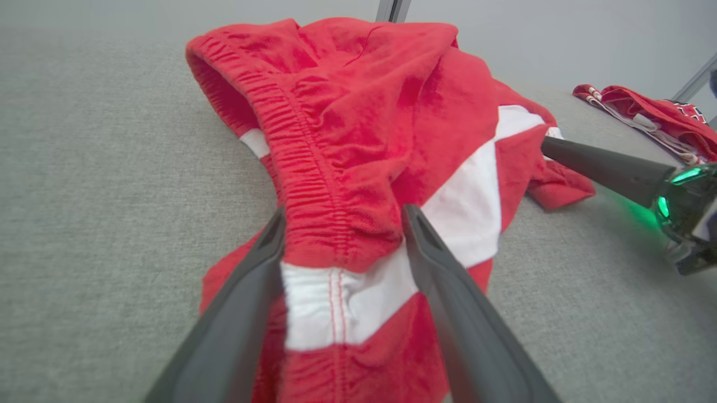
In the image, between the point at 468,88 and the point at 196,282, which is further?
the point at 468,88

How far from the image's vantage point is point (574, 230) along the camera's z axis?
0.576 ft

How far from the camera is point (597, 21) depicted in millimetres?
672

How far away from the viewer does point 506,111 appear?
178 mm

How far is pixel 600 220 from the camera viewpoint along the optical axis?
188 mm

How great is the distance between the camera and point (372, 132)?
0.112 meters

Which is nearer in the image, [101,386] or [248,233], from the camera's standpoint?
[101,386]

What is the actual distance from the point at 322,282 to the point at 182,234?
0.077m

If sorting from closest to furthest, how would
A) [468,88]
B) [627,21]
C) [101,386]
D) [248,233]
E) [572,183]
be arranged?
[101,386], [248,233], [468,88], [572,183], [627,21]

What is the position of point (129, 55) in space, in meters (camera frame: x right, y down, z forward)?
(-0.196, -0.117, 0.227)

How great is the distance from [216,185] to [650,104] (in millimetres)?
516

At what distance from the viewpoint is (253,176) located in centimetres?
15.1

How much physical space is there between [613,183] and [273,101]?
209 mm

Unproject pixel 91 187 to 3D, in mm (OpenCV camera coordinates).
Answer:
(-129, -2, 127)

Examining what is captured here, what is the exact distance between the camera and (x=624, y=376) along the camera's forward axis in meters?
0.122

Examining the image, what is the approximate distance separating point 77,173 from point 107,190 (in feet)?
0.067

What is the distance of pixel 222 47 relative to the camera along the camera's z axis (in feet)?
0.442

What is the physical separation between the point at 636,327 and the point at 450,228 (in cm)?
13.0

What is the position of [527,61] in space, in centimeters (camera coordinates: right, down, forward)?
(46.0, -35.1, 72.8)

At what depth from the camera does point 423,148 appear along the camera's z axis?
0.131 m

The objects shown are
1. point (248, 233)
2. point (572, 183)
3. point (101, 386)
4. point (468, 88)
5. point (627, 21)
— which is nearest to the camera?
point (101, 386)

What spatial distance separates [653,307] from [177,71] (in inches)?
14.44

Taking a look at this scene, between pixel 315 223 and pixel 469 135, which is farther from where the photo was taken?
pixel 469 135
